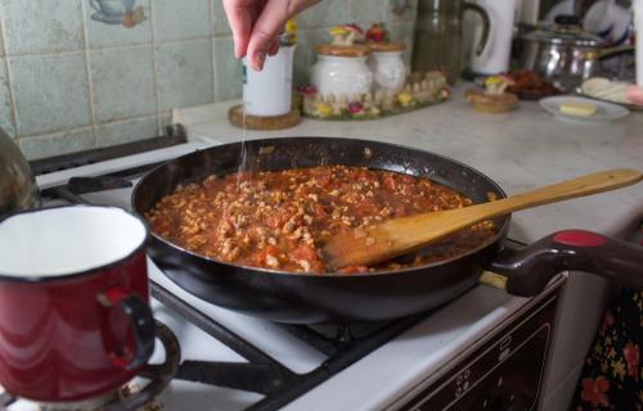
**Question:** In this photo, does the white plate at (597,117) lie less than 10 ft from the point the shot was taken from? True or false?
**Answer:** true

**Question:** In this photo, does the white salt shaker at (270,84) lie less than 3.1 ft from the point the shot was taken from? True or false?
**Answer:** false

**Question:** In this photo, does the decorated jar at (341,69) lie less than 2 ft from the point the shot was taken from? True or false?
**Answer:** false

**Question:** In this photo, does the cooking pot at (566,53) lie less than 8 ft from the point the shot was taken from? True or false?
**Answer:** true

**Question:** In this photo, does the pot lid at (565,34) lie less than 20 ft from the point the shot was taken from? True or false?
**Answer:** true

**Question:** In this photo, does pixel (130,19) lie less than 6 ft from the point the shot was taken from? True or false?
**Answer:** true

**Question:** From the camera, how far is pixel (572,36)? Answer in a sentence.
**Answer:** Its depth is about 6.2 ft.

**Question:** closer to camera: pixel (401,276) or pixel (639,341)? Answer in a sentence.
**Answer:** Pixel (401,276) is nearer.

